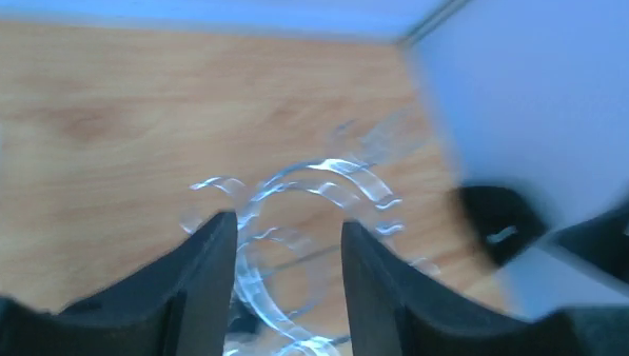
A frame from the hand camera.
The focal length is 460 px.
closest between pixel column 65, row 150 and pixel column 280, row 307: Pixel column 65, row 150.
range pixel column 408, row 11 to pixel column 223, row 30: 413 mm.
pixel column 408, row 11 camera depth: 902 mm.
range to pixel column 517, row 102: 900 mm.
